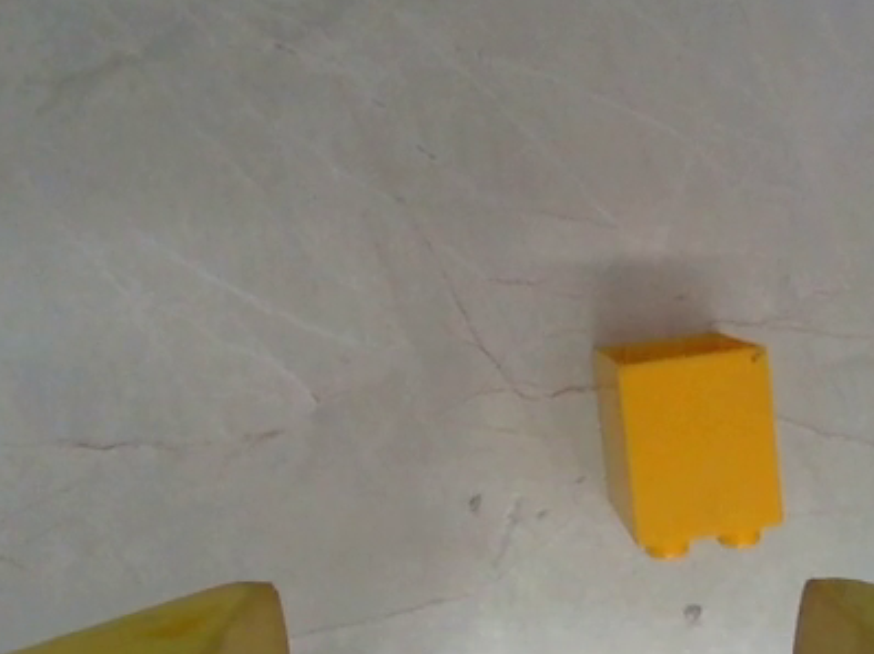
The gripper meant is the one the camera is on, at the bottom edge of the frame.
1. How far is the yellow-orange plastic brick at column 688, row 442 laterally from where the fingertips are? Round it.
Just about 3 centimetres to the right.
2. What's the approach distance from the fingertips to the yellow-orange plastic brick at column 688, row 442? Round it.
Something like 8 centimetres.
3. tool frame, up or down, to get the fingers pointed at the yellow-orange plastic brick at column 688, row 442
Go down.
